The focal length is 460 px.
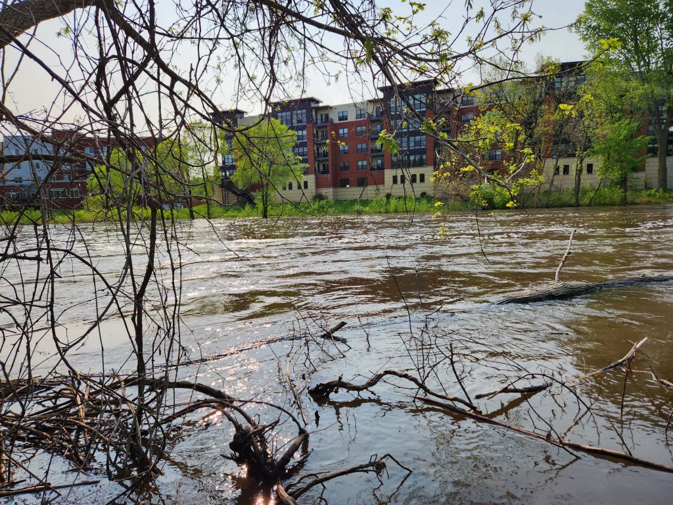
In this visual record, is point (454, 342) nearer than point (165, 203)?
No

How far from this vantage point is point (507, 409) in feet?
12.7

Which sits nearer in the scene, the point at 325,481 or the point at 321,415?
the point at 325,481

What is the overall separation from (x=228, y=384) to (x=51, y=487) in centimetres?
203

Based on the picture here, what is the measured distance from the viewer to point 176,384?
121 inches

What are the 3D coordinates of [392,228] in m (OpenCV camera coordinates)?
(3.19, -1.36, 25.88)

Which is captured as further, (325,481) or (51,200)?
(325,481)

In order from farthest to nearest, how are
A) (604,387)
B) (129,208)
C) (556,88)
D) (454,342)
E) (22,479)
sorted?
1. (454,342)
2. (604,387)
3. (556,88)
4. (22,479)
5. (129,208)

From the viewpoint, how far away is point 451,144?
9.92 ft

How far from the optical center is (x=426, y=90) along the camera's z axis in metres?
3.23

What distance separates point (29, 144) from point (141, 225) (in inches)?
22.1

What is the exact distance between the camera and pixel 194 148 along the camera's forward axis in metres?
3.27

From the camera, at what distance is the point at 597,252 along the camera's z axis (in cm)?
1355

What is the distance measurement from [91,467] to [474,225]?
22.4 metres

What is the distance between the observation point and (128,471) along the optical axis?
3.05 m

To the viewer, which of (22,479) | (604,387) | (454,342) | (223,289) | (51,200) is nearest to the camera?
(51,200)

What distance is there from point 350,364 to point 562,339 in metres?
2.68

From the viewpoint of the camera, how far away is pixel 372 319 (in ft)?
22.7

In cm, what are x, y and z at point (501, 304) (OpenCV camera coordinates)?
(270, 84, 744)

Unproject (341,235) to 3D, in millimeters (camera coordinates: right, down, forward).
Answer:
(252, -890, 23281)

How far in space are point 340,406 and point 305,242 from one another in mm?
16526

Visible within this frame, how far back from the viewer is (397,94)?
2836mm

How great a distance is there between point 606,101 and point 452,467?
48.6 metres
